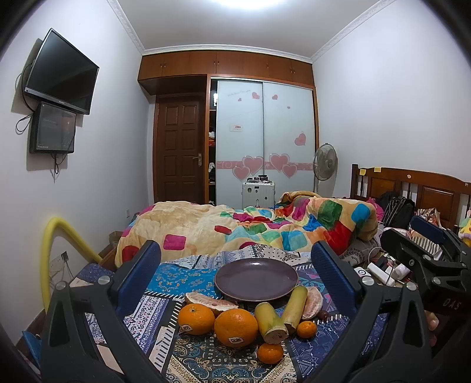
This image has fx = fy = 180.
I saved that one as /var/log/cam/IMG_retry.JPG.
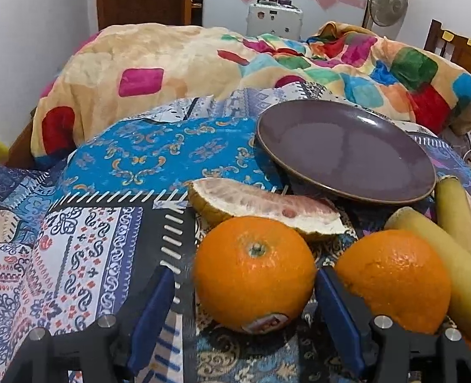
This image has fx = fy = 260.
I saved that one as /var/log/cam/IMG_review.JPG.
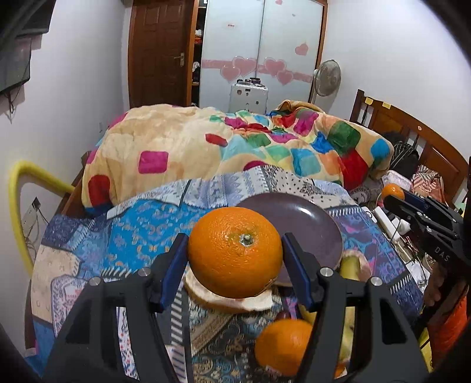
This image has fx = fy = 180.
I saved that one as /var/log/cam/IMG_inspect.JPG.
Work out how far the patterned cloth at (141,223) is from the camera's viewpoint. about 0.28 m
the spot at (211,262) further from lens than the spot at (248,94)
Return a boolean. false
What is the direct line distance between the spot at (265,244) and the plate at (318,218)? about 0.25 m
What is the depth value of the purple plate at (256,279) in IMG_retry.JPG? about 0.40 m
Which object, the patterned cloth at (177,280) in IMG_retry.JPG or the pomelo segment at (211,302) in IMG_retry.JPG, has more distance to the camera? the patterned cloth
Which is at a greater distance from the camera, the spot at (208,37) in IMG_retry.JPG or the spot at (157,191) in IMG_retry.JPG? the spot at (157,191) in IMG_retry.JPG
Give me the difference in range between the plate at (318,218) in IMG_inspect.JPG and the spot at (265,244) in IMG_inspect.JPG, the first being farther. about 0.21 m
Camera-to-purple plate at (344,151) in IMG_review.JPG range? about 0.25 m
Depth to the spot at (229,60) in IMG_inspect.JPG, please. about 1.57 m
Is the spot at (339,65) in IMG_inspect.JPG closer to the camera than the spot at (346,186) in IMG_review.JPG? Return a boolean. false
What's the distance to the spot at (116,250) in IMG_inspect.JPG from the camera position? about 0.23 m
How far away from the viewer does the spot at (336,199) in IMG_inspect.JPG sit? about 0.36 m
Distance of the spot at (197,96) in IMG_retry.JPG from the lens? about 2.61 m
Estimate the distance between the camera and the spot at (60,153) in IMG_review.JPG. about 0.47 m
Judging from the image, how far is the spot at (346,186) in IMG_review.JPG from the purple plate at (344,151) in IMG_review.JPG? about 0.06 m
